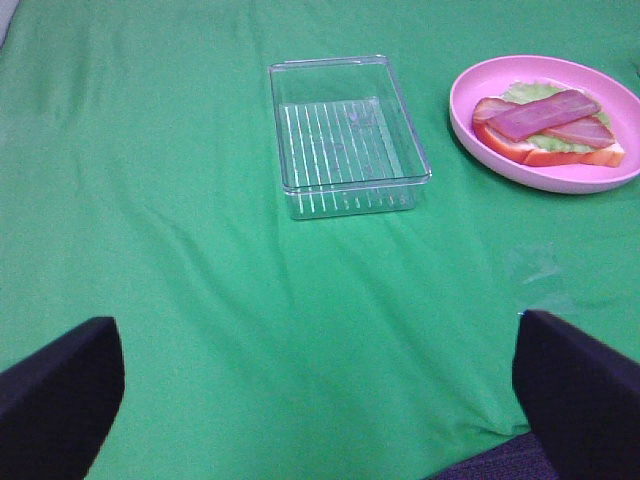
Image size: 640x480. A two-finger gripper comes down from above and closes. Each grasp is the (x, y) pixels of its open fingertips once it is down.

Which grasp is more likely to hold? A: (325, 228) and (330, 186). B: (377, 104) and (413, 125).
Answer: A

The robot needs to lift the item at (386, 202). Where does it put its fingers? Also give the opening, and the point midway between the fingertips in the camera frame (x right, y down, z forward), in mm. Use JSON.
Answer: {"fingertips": [[382, 142], [413, 110]], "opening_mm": 65, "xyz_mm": [84, -97, 519]}

